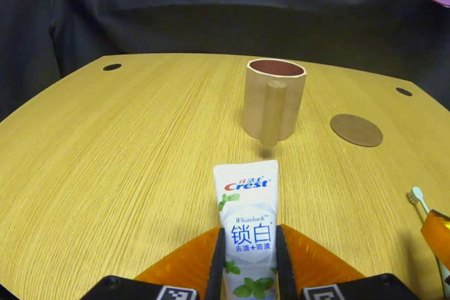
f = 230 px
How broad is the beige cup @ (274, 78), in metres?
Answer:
0.066 m
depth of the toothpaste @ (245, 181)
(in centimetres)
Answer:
13.6 cm
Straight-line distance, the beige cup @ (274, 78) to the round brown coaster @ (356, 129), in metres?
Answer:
0.173 m
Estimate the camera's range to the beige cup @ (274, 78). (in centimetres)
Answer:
22.7 cm
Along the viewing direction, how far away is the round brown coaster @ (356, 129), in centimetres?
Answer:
31.9 cm
